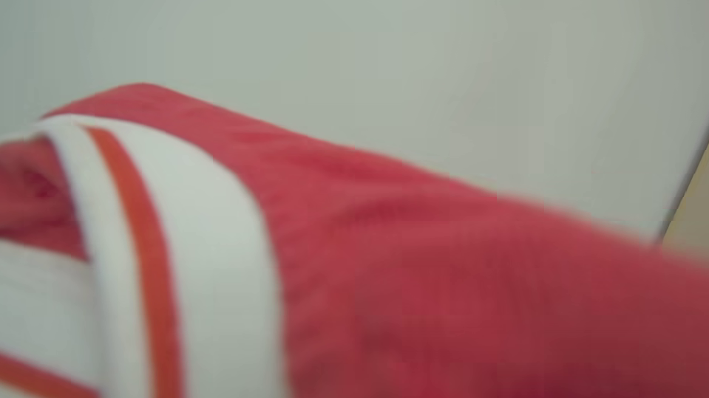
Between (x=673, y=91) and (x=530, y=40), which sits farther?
(x=673, y=91)

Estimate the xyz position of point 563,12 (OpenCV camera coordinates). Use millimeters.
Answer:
(389, -347, 692)

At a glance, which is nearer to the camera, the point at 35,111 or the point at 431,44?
the point at 35,111

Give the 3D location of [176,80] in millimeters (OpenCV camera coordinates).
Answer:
(-262, -173, 537)

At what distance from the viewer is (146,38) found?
1.685 feet

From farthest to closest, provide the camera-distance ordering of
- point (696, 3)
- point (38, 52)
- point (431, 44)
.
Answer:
point (696, 3) > point (431, 44) > point (38, 52)

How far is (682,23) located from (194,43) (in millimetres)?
981

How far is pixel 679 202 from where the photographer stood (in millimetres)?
922

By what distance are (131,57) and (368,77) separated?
351 mm

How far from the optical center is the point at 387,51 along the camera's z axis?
24.31 inches

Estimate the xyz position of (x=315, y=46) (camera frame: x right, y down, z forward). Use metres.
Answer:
(-0.063, -0.238, 0.583)

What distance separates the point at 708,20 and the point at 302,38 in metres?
0.916

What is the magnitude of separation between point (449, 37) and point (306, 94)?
268 mm

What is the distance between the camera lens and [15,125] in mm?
490

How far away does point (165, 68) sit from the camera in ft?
1.740

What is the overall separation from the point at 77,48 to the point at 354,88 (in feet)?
1.297

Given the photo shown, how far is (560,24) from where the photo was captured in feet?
2.286

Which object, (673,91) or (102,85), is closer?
(102,85)

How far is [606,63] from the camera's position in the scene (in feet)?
2.453

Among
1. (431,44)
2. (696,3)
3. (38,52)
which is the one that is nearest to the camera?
(38,52)

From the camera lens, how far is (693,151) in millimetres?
905

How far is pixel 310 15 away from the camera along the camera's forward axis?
570 mm

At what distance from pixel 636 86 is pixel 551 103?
225 millimetres
